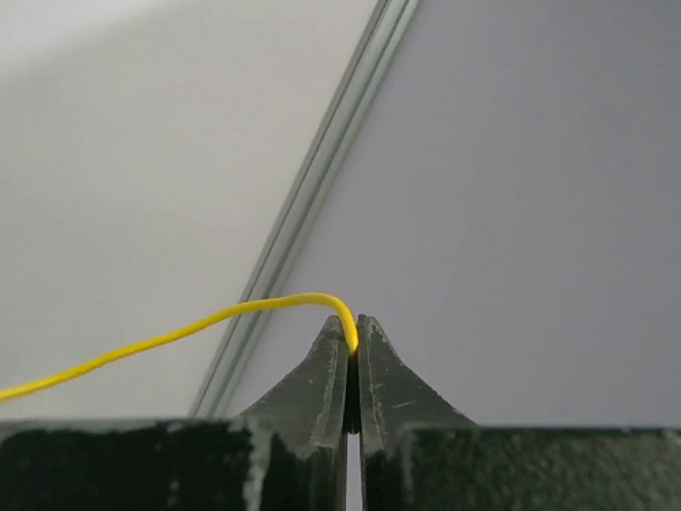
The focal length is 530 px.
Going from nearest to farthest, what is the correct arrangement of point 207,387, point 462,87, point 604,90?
point 604,90 → point 462,87 → point 207,387

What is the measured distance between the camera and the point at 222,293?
2.175 feet

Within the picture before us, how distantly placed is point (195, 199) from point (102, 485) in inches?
23.65

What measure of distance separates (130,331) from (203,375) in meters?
0.113

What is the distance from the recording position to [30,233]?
1.817 ft

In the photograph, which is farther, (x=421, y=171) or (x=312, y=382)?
(x=421, y=171)

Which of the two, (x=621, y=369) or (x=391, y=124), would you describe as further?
(x=391, y=124)

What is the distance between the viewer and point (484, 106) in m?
0.466

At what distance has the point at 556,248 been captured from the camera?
375 mm

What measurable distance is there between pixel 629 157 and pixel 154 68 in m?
0.446

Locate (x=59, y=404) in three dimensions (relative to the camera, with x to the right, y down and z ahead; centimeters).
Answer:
(-33.0, 17.5, 62.8)

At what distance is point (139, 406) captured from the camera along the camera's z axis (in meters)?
0.670

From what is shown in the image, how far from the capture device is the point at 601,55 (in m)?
0.385

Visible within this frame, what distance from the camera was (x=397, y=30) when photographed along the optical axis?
23.28 inches

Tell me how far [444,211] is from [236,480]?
1.471 ft

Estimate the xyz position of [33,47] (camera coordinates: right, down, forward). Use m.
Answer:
(-0.284, -0.192, 0.501)

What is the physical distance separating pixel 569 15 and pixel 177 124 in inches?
15.39

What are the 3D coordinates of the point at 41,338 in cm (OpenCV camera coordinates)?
(-33.1, 9.2, 59.4)

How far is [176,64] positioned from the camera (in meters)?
0.553

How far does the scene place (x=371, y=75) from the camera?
1.990 ft

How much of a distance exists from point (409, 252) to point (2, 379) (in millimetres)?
470

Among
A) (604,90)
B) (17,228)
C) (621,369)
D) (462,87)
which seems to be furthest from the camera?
(17,228)

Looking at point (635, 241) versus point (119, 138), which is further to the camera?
point (119, 138)
